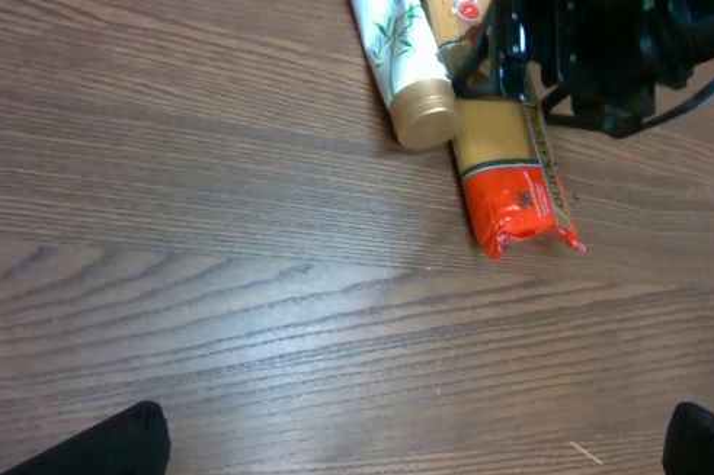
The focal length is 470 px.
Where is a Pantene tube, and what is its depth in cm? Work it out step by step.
Pixel: (412, 77)
Endpoints: (377, 79), (438, 56)
Apparent size = sqrt((438 - 377)^2 + (79 - 56)^2) = 65 px
Physical size: about 4.7 cm
Depth = focal length * physical size / apparent size = 470 * 4.7 / 65 = 34.0 cm
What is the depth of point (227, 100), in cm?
30.6
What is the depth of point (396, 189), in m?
0.339
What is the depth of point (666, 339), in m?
0.404
